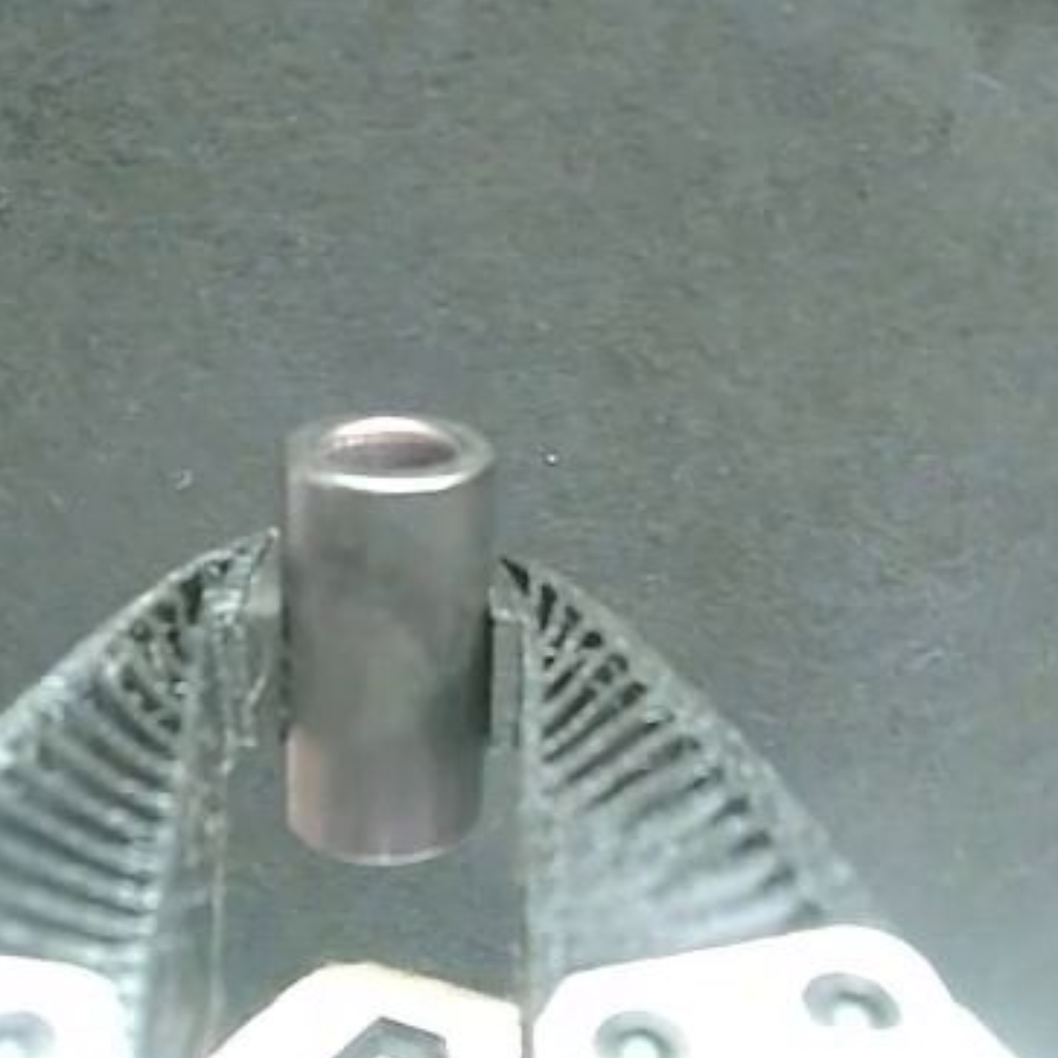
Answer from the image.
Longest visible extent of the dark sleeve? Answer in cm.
Approx. 4.3 centimetres.
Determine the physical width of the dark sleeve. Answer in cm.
Approx. 1.9 centimetres.
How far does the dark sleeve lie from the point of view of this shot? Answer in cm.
Approx. 12.0 centimetres.
